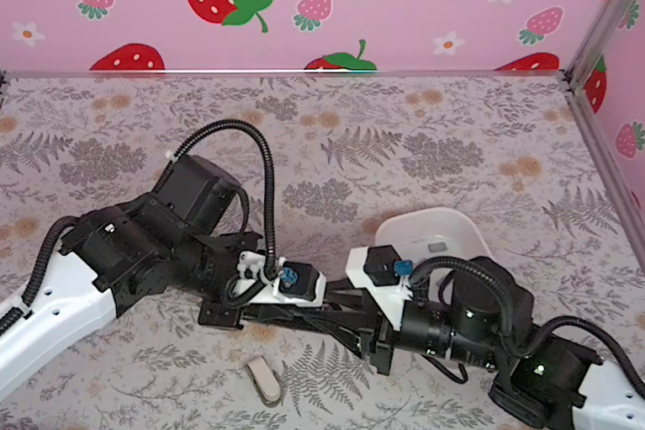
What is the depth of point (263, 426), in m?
0.82
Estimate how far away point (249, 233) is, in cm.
65.5
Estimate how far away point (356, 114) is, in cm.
117.8
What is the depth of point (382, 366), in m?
0.65
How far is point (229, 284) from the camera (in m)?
0.62
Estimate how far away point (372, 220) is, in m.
1.03
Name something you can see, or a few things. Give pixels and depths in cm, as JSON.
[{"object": "beige eraser block", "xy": [260, 371], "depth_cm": 84.3}]
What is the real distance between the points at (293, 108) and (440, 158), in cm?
28.8
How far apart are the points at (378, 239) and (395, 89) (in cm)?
39.0
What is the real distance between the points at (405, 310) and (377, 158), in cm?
49.4
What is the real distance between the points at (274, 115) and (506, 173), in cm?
43.1
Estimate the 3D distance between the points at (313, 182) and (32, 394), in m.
0.54
